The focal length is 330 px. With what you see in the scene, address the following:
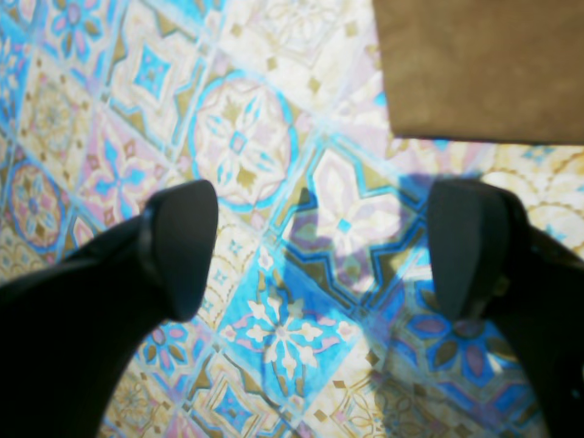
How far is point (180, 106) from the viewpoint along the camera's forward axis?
24.9cm

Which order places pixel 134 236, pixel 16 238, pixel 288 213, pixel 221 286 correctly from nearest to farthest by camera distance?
pixel 134 236 → pixel 288 213 → pixel 221 286 → pixel 16 238

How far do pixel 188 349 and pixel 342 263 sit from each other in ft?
0.54

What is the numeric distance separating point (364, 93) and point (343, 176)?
4.8 centimetres

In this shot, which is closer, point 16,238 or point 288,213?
point 288,213

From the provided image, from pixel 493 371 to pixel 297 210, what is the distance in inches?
5.82

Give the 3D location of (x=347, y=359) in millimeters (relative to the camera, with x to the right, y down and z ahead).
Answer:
(37, 92, 213)

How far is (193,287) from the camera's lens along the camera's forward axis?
3.56 inches

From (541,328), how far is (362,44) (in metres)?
0.17

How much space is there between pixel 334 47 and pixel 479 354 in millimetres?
192

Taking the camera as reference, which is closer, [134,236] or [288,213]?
[134,236]

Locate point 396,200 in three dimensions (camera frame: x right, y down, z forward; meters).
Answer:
(0.060, -0.011, 0.183)

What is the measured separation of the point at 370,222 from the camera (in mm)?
192

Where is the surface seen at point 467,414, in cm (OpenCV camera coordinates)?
(10.2, 11.4, 17.9)

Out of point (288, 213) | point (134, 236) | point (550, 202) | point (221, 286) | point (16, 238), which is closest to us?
point (134, 236)

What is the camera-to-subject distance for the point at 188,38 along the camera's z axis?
236 mm

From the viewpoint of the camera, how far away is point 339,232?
0.20 meters

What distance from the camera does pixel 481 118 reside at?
0.496 ft

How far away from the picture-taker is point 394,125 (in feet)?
0.56

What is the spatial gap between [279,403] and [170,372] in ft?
0.36

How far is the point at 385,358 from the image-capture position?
19.9 centimetres

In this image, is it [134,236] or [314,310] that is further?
[314,310]

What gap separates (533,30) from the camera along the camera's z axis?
13.3 cm
